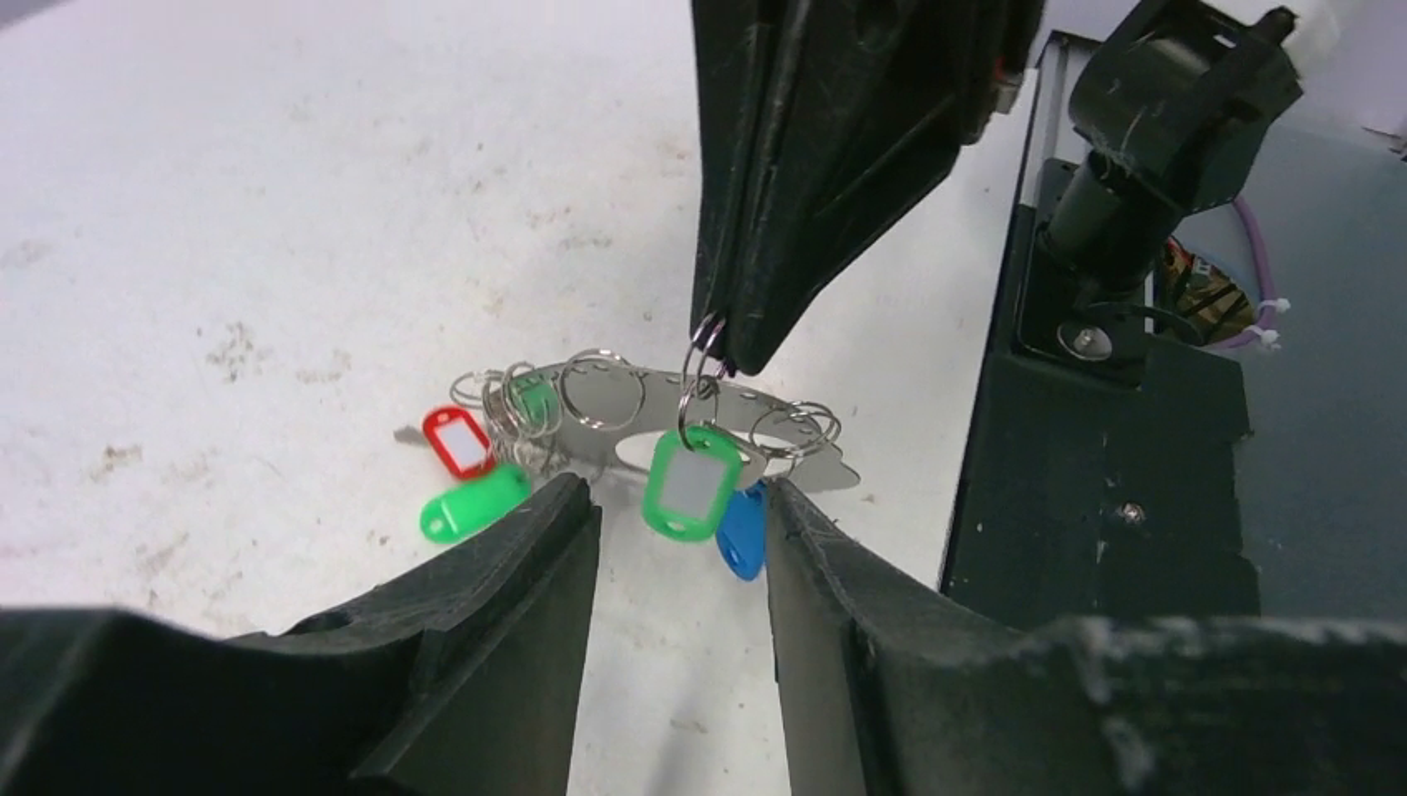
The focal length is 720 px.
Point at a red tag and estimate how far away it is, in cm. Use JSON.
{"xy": [457, 438], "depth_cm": 33.1}
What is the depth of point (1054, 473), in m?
0.348
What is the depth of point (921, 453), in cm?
35.1
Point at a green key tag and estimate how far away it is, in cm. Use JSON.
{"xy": [691, 485], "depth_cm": 17.9}
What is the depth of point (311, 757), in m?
0.050
